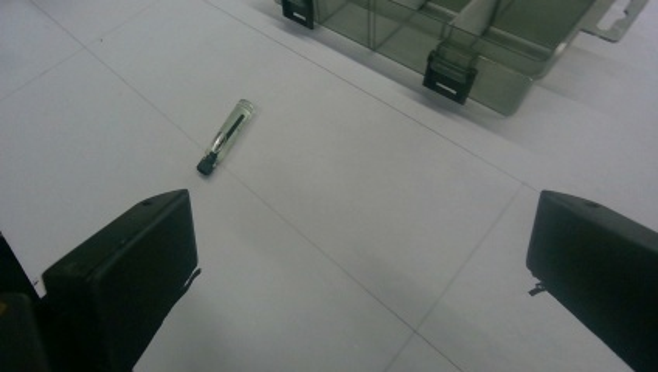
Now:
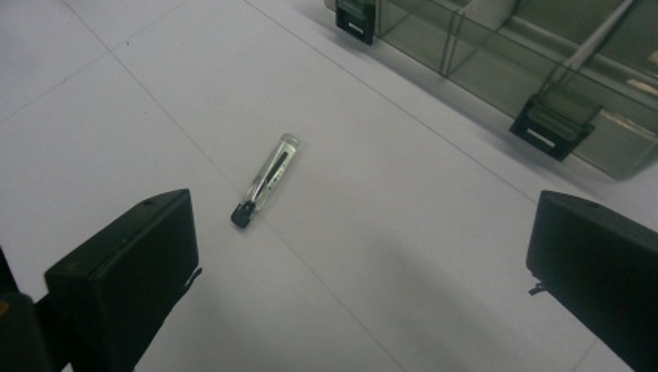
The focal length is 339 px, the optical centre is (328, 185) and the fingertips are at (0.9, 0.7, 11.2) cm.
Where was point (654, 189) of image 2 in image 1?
[533, 122]
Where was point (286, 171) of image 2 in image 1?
[243, 130]
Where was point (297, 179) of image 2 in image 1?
[252, 134]
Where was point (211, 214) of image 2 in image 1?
[180, 168]
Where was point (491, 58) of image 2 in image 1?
[408, 30]
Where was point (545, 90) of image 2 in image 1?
[439, 45]
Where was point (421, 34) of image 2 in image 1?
[352, 18]
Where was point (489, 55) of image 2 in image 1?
[408, 28]
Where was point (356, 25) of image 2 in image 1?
[299, 13]
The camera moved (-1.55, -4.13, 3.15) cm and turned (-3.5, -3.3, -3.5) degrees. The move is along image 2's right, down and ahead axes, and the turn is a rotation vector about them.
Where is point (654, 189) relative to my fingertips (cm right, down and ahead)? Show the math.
In image 1: (533, 122)
Lens distortion: small
With the camera's turn undone = (533, 122) rotated by (3.5, 3.3, 3.5) degrees = (568, 111)
Parallax in x = 568 - 654 = -86 px
Pixels from centre = 568 - 328 = 240 px
Depth = (focal length * move right - pixels from centre * move ahead) / parallax = (339 * (-1.55) - 240 * 3.15) / (-86) = (-525.45 - 756) / (-86) = -1281.45 / (-86) = 14.9 cm
Right of the camera ~ 14.5 cm
Down from the camera ~ 0.2 cm
Offset = (right, down, depth) - fingertips = (14.5, 0.2, 14.9) - (0.9, 0.7, 11.2) = (13.6, -0.5, 3.7) cm
Is that point where the fingertips would close? no
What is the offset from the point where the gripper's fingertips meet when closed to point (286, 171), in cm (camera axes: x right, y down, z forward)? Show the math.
In image 1: (243, 130)
Lens distortion: small
With the camera's turn undone = (243, 130) rotated by (3.5, 3.3, 3.5) degrees = (267, 105)
Parallax in y = 105 - 171 = -66 px
Pixels from centre = 105 - 185 = -80 px
Depth = (focal length * move down - pixels from centre * move ahead) / parallax = (339 * (-4.13) - (-80) * 3.15) / (-66) = (-1400.07 - (-252)) / (-66) = -1148.07 / (-66) = 17.4 cm
Right of the camera = (x - centre x) * depth / focal length = (286 - 328) * 17.4 / 339 = -2.2 cm
Down from the camera = (y - centre y) * depth / focal length = (171 - 185) * 17.4 / 339 = -0.7 cm
Offset = (right, down, depth) - fingertips = (-2.2, -0.7, 17.4) - (0.9, 0.7, 11.2) = (-3.1, -1.4, 6.2) cm
Is that point where the fingertips would close? no
